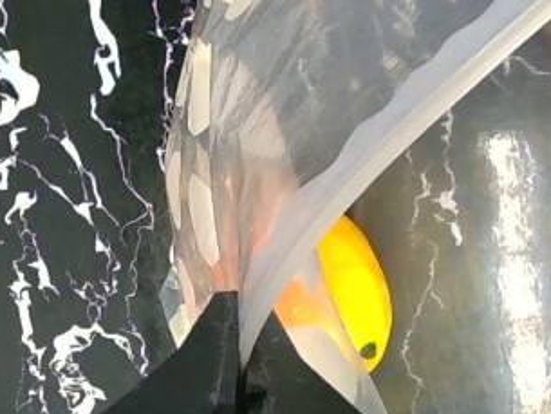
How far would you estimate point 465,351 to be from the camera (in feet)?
1.125

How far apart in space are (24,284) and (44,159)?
2.69 inches

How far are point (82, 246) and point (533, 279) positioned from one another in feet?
0.740

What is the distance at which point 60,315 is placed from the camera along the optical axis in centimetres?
37.2

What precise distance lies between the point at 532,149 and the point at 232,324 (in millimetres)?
244

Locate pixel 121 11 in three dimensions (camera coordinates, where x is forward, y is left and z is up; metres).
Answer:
(0.349, 0.076, 0.097)

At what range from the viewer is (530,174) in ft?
1.082

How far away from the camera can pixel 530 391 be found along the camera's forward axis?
0.341 m

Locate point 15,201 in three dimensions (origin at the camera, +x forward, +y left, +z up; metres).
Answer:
(0.368, 0.138, 0.003)

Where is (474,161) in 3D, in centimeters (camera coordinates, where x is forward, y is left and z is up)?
(33.3, -9.3, 2.1)

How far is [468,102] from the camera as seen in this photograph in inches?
13.03

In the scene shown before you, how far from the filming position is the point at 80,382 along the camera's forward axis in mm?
374

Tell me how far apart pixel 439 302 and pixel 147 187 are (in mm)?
156

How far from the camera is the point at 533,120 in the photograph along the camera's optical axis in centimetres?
32.7

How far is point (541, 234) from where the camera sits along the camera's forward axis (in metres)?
0.332

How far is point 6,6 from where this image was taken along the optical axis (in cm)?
35.8
